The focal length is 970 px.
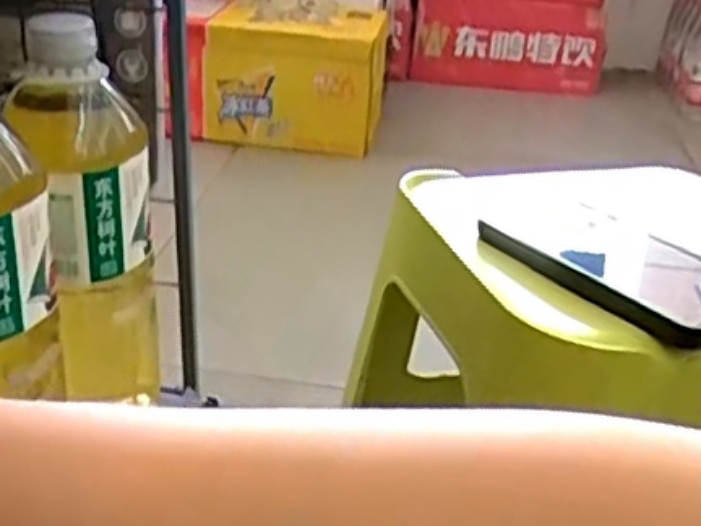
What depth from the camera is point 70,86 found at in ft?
1.85

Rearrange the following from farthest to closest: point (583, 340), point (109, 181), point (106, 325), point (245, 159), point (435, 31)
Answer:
point (435, 31) → point (245, 159) → point (106, 325) → point (109, 181) → point (583, 340)

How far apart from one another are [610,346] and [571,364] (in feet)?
0.07

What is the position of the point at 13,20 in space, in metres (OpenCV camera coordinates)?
(-0.215, -0.155, 0.616)

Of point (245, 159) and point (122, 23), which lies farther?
point (245, 159)

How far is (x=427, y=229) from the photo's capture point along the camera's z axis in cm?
59.7

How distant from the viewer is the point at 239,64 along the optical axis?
1.49 m

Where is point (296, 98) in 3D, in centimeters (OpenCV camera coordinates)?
(-8.5, -25.5, 150.5)

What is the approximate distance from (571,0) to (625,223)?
120.5 cm

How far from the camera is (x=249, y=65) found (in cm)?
149.3

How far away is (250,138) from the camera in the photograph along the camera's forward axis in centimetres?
154.9

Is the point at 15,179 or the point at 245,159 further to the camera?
the point at 245,159

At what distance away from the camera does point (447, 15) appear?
188.0cm

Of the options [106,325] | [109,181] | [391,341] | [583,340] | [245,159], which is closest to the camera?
[583,340]

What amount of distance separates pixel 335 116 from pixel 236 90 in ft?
0.53

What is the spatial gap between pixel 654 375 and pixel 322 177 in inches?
42.65

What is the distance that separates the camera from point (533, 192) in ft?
2.40

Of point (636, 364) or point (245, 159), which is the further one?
point (245, 159)

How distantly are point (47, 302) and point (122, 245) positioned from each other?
63mm

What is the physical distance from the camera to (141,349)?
2.215 feet

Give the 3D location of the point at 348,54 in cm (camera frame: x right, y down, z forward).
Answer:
(-0.4, -31.1, 145.2)

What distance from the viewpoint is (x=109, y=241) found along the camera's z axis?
1.913 ft

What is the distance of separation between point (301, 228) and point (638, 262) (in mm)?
845
